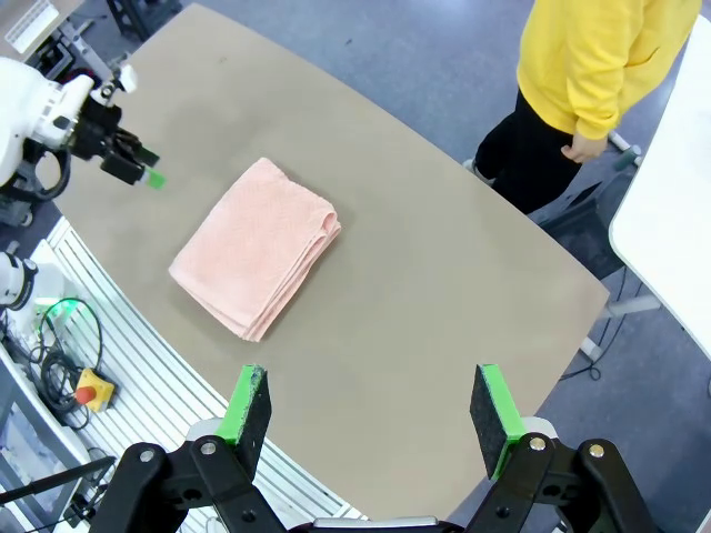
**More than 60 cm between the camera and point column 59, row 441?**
Yes

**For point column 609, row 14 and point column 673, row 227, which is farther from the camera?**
point column 673, row 227

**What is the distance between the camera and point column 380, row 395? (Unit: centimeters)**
About 65 cm from the camera.

